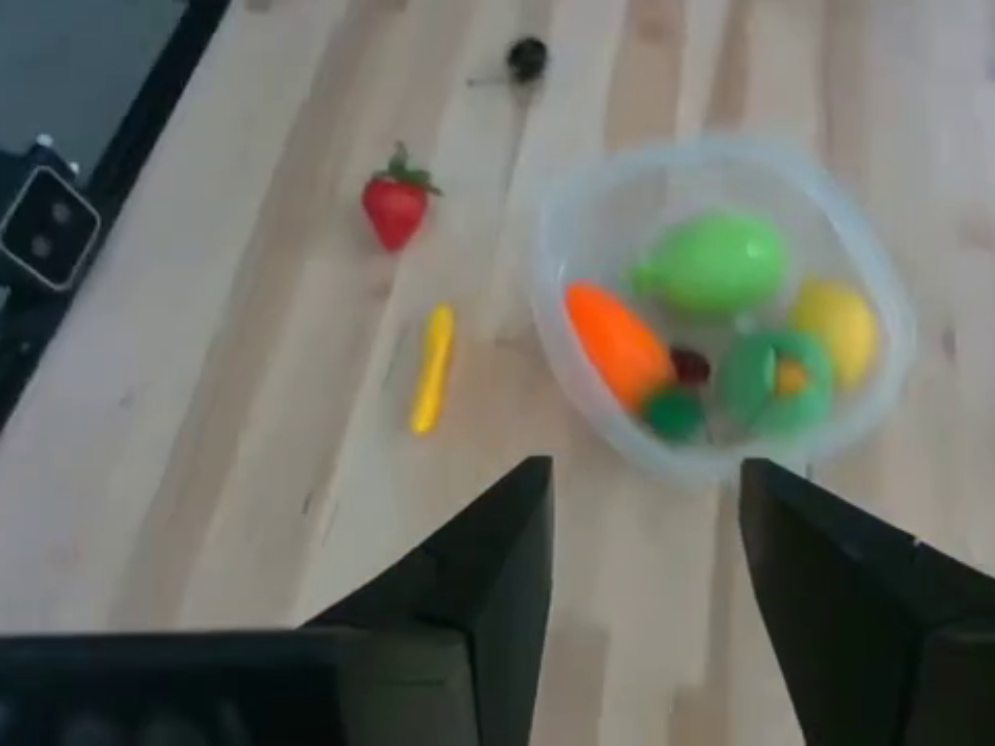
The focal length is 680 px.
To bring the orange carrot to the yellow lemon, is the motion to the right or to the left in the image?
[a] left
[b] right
b
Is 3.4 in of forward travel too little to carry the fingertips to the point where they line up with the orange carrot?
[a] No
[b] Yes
b
